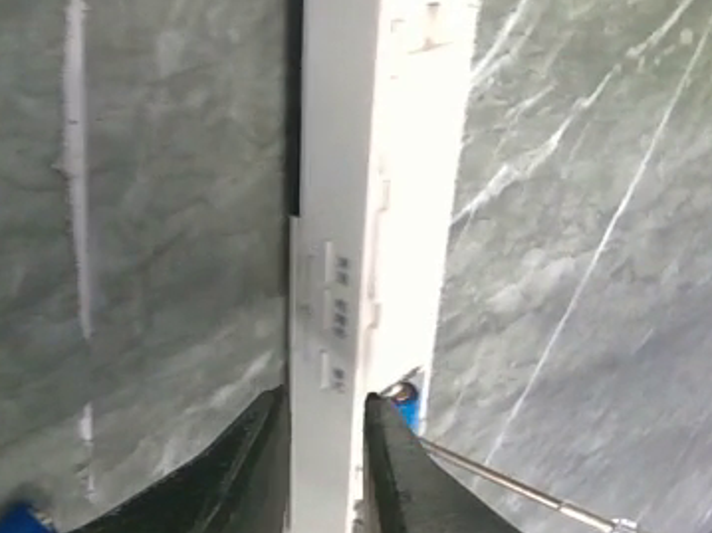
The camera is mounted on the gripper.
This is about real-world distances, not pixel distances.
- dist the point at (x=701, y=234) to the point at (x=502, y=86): 173 mm
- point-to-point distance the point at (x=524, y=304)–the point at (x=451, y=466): 62 mm
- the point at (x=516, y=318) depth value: 250 mm
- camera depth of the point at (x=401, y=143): 147 mm
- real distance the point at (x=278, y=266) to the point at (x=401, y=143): 41 mm
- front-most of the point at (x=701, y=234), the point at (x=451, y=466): the point at (x=451, y=466)
